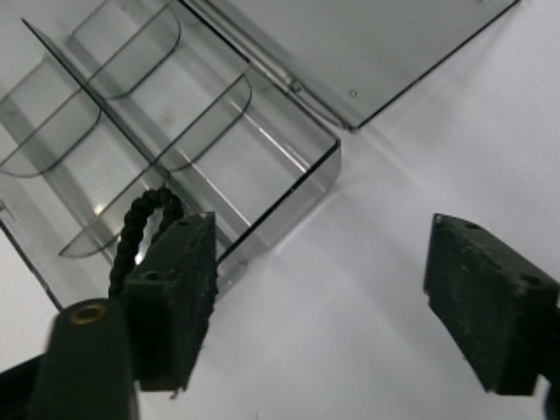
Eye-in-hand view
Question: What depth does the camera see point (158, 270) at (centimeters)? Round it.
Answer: Roughly 7 centimetres.

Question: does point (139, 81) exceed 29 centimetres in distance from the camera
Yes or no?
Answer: No.

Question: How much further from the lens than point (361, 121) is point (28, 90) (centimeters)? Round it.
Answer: Roughly 4 centimetres.

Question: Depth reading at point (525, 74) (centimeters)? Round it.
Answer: Roughly 18 centimetres.

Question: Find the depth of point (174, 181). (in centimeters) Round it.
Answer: Roughly 19 centimetres.

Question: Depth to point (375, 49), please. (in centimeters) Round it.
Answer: Roughly 19 centimetres.

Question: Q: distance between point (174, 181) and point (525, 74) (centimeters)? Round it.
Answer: Roughly 18 centimetres.

